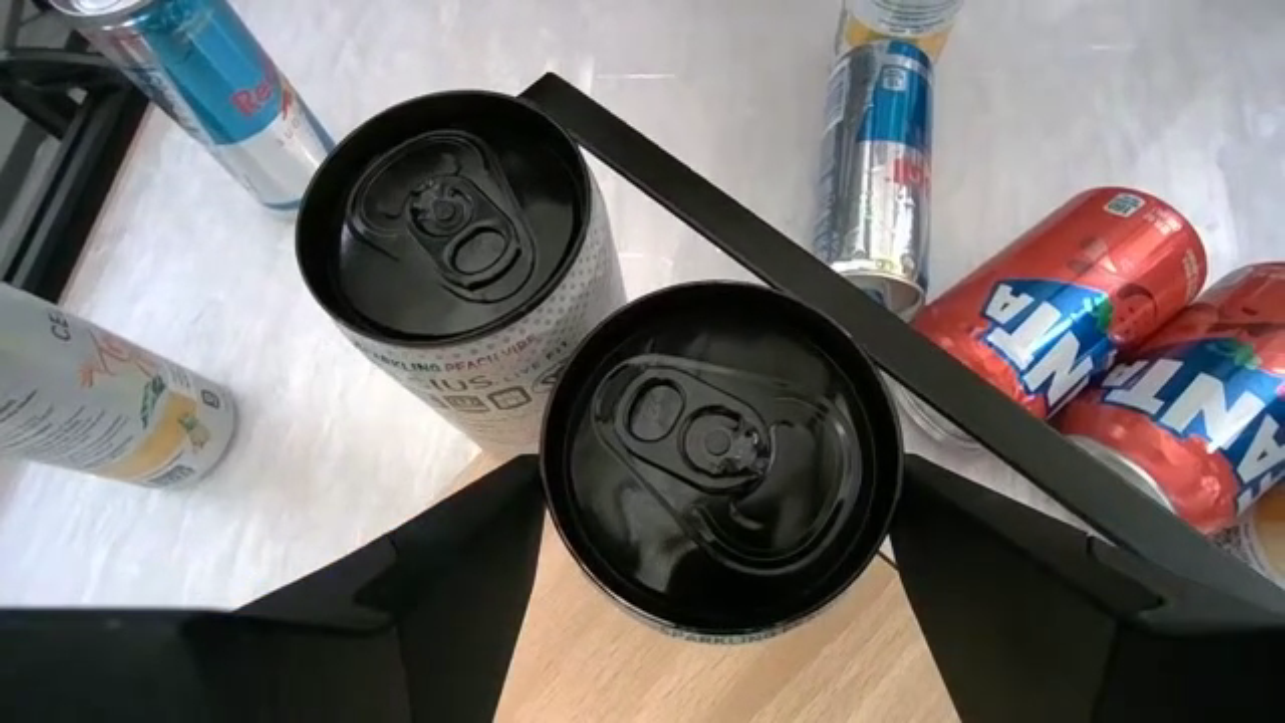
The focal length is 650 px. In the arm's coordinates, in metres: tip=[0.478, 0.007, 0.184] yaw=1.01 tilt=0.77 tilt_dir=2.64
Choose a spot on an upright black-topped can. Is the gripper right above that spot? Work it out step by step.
Upright black-topped can: pixel (717, 460)
Going straight down, the gripper lands at: (708, 481)
Offset right in the picture: about 0.001 m
Offset up in the picture: about 0.000 m
Picture right, in the arm's axes = (cos(yaw), sin(yaw)) = (cos(1.01), sin(1.01)) = (0.532, 0.847)
Picture up, in the arm's axes = (-sin(yaw), cos(yaw)) = (-0.847, 0.532)
Move = offset right * picture right + offset up * picture up = 0.001 * (0.532, 0.847) + 0.000 * (-0.847, 0.532) = (0.001, 0.001) m
Target = tip + move = (0.478, 0.007) + (0.001, 0.001) = (0.479, 0.008) m
Distance to move = sqrt(0.001^2 + 0.001^2) = 0.001 m
Lined up (within 0.02 m)? 0.001 < 0.02, so yes
